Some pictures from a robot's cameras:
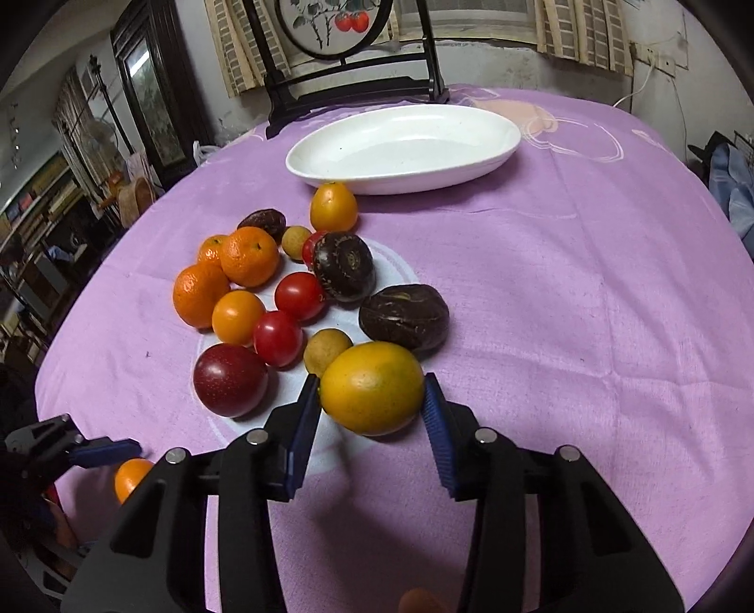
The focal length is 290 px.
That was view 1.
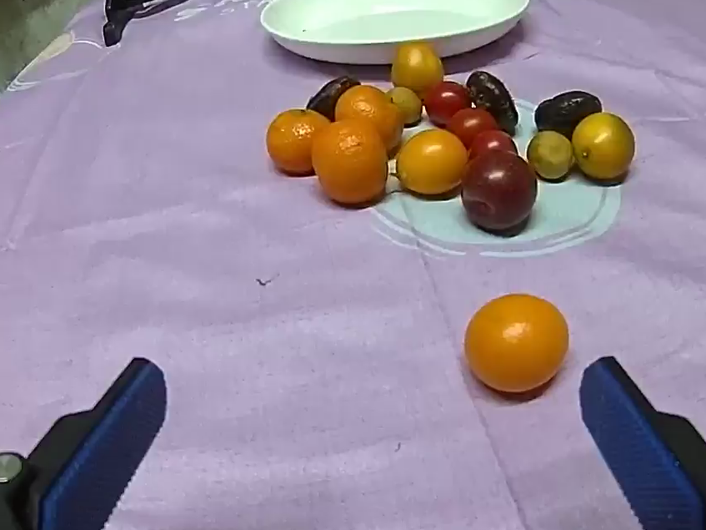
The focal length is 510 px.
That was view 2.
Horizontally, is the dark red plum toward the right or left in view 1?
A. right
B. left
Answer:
B.
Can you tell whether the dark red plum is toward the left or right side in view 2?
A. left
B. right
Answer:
B.
